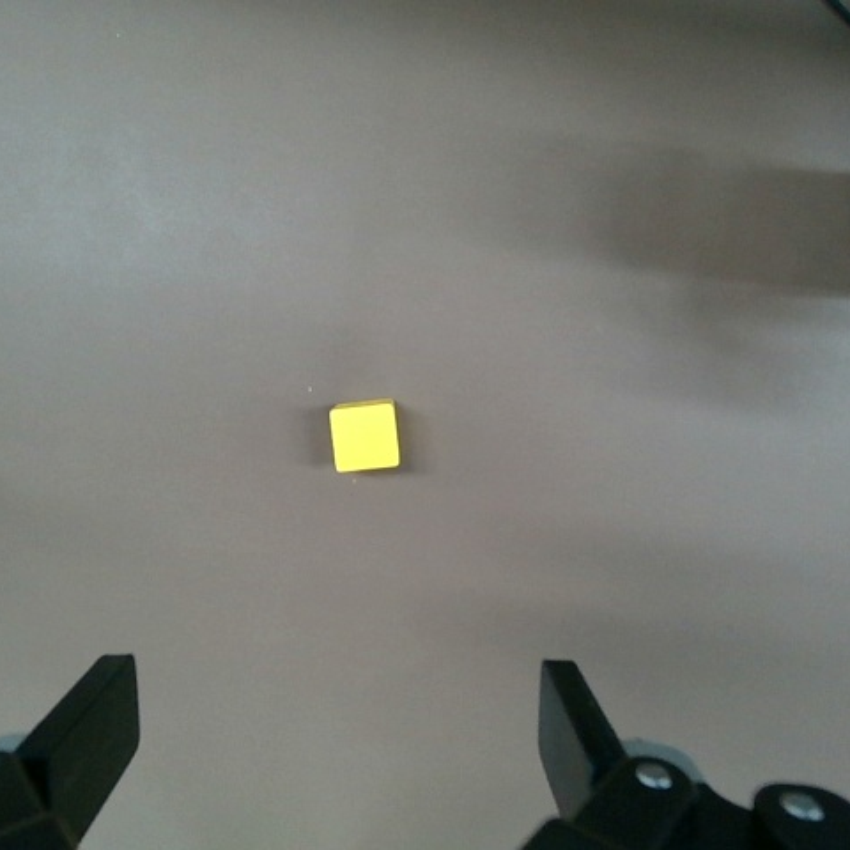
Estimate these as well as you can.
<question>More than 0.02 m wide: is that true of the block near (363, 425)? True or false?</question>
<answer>true</answer>
